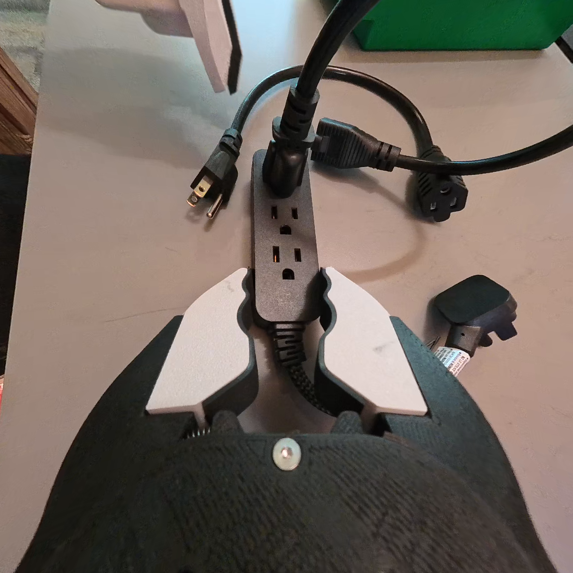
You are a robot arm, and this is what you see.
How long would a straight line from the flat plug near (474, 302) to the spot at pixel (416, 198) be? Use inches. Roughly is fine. ~4 in
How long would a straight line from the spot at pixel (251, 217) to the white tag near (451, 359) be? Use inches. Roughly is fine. ~6 in
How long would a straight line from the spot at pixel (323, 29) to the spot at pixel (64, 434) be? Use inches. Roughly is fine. ~8 in
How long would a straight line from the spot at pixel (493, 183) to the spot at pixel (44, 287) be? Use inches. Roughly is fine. ~14 in
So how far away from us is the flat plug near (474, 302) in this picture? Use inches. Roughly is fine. ~6 in
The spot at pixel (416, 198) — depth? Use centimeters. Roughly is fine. ~20 cm
